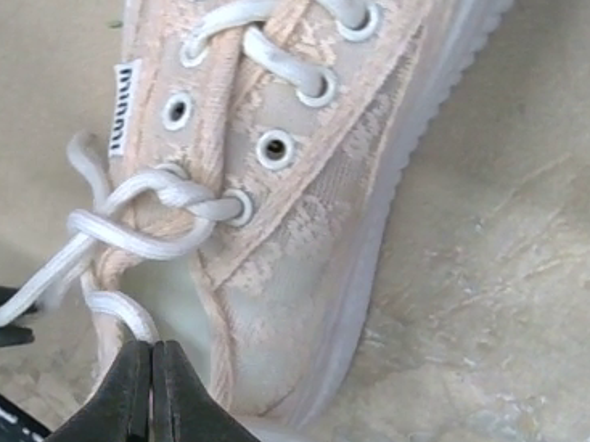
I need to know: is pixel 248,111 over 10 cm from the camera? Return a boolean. True
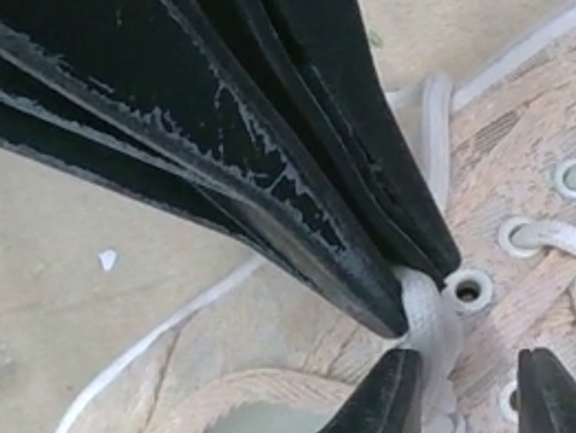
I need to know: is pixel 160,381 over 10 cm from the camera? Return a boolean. True
